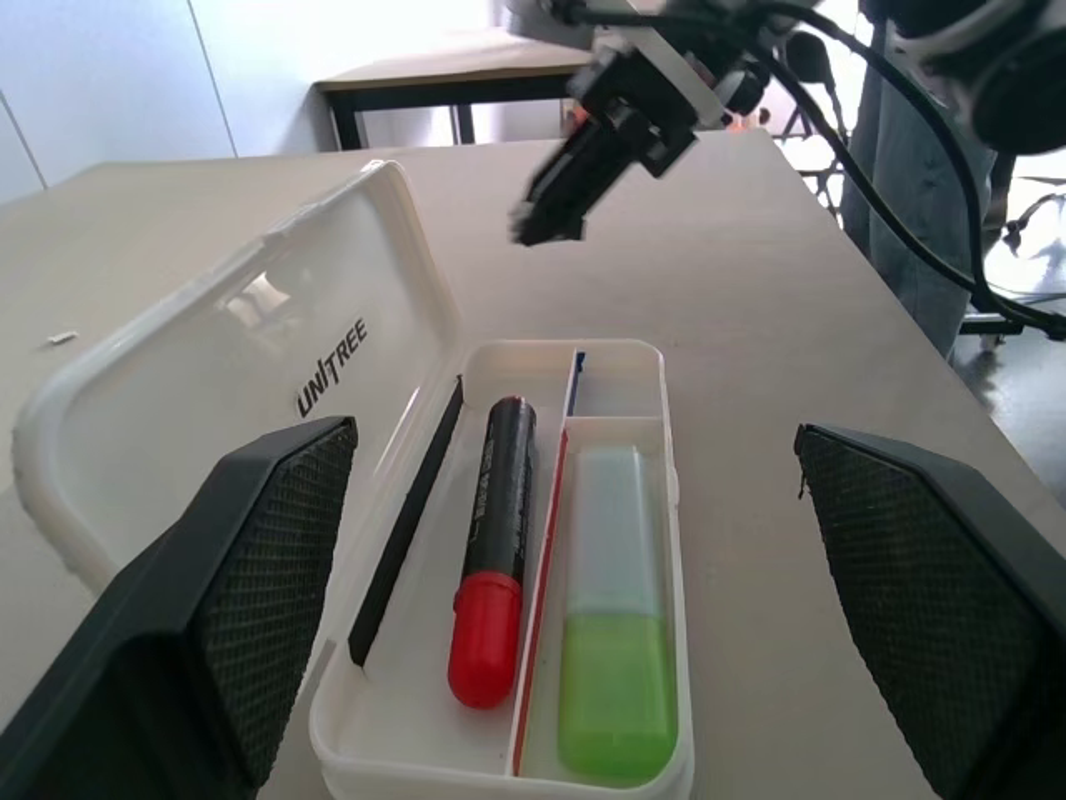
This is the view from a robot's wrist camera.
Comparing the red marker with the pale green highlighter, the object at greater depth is the red marker.
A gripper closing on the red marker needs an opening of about 16 mm.
